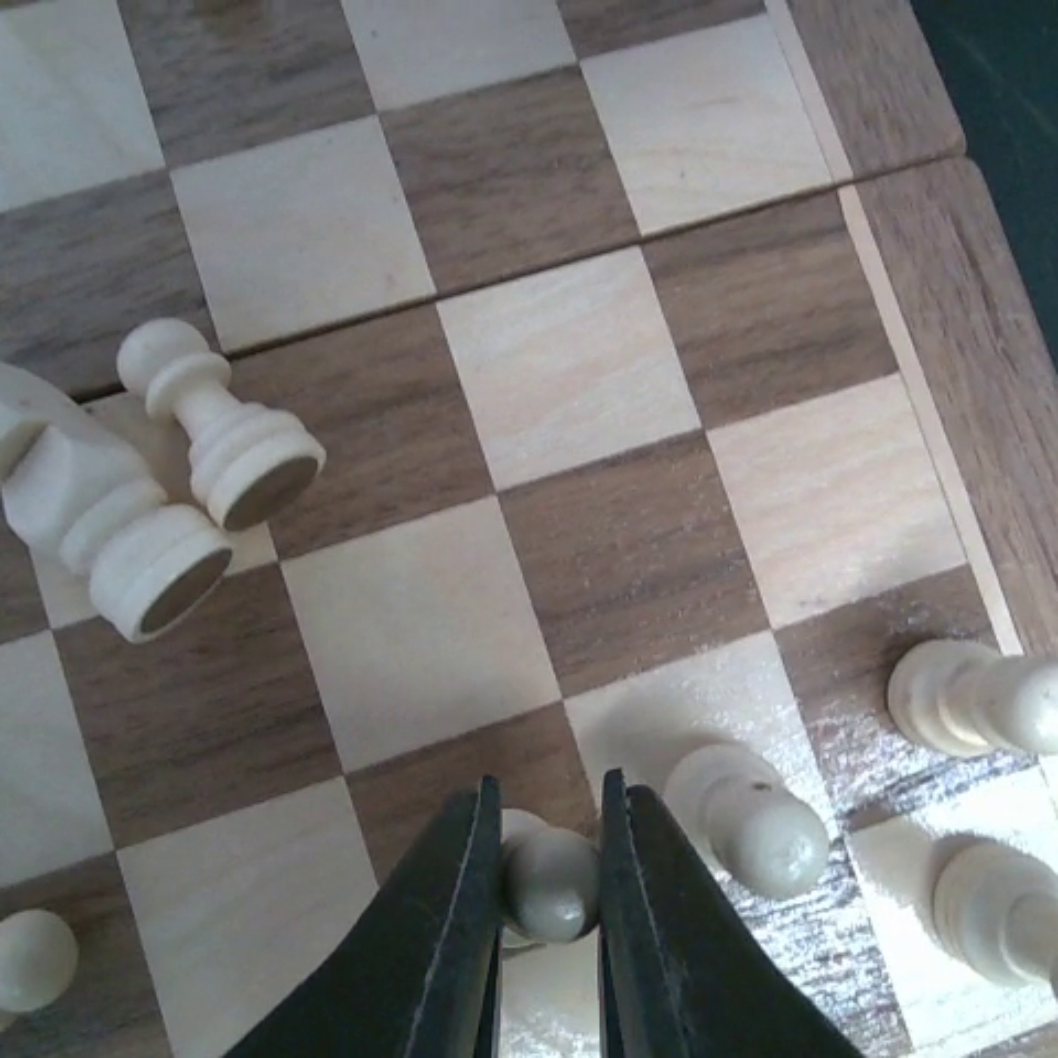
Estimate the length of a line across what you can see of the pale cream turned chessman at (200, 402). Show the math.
Actual span ≈ 2.8 cm
Edge pixels: (139, 329), (284, 503)
Span in the image = √((284 − 139)² + (503 − 329)²) = 226 px
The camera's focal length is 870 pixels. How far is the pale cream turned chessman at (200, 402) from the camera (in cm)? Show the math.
Distance from the camera = focal length × actual span / span in the image = 870 × 2.8 / 226 = 10.8 cm
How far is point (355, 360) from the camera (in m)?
0.120
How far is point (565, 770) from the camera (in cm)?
11.6
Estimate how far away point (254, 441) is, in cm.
10.6
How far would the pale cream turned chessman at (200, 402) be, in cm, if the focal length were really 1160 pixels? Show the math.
Distance from the camera = focal length × actual span / span in the image = 1160 × 2.8 / 226 = 14.4 cm
